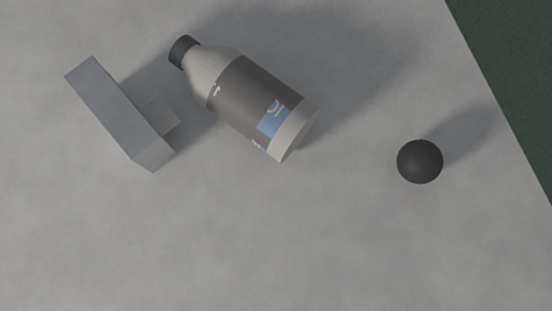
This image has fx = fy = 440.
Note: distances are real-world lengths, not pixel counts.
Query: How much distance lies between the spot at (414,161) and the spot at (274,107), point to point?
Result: 127 mm
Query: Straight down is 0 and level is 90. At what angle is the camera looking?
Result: 12°
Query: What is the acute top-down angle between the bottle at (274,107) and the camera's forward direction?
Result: 54°
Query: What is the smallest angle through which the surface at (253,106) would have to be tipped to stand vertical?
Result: 70°
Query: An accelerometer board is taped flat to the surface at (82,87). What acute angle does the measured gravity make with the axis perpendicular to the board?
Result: 0°
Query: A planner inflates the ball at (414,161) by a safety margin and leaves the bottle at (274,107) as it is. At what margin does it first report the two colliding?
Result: 79 mm
